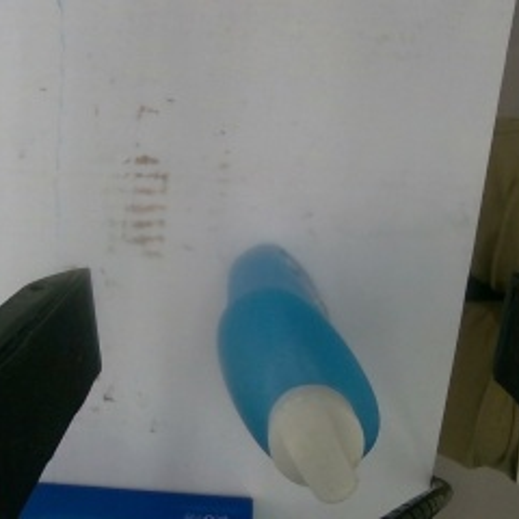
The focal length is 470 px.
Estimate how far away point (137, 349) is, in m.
0.35
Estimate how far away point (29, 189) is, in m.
0.33
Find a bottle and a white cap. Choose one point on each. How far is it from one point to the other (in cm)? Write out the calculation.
Bottle: pixel (297, 383), depth ≈ 17.1 cm
White cap: pixel (314, 424), depth ≈ 15.3 cm
Gap across the image ≈ 1.0 cm
Depth gap = 17.1 - 15.3 = 1.8 cm
Distance = √(gap across the image² + depth gap²) = √(1.0² + 1.8²) = 2.1 cm
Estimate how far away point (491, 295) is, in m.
0.49
